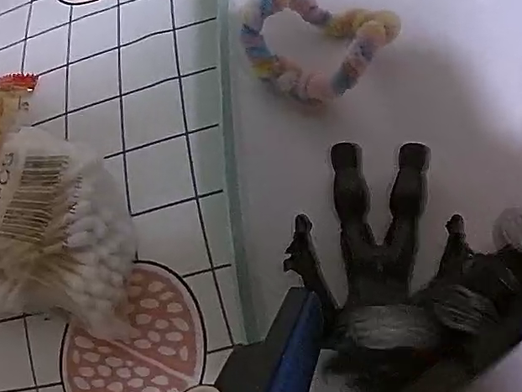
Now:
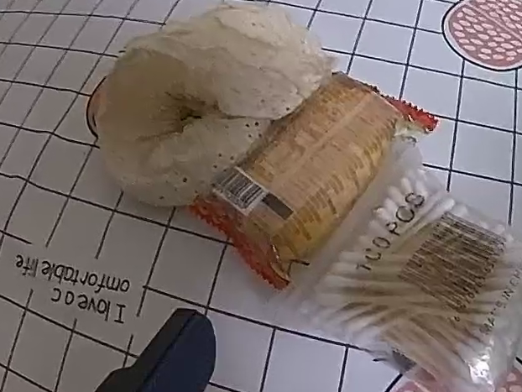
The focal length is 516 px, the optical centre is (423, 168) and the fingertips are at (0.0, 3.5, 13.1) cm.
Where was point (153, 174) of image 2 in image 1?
out of view
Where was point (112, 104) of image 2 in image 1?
out of view
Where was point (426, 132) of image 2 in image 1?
[31, 91]
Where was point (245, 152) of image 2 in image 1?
out of view
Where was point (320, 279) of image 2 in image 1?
out of view
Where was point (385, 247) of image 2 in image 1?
out of view
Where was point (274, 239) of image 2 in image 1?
out of view
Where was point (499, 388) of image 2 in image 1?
[143, 301]
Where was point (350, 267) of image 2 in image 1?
out of view
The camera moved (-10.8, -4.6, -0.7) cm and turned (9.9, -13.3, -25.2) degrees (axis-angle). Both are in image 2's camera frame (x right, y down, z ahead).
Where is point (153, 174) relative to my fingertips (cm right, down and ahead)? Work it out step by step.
Same point in image 1: out of view, so can't triangulate
Estimated depth ~ 19.5 cm
Right of the camera ~ -11.3 cm
Down from the camera ~ 0.2 cm
Offset = (right, down, depth) - fingertips = (-11.3, 0.2, 19.5) - (0.0, 3.5, 13.1) = (-11.3, -3.3, 6.4) cm
Between the fingers? no
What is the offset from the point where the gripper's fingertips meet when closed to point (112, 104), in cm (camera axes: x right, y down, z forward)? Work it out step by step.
Same point in image 1: out of view, so can't triangulate
Estimated depth ~ 20.5 cm
Right of the camera ~ -14.3 cm
Down from the camera ~ -3.0 cm
Offset = (right, down, depth) - fingertips = (-14.3, -3.0, 20.5) - (0.0, 3.5, 13.1) = (-14.3, -6.5, 7.4) cm
Between the fingers? no
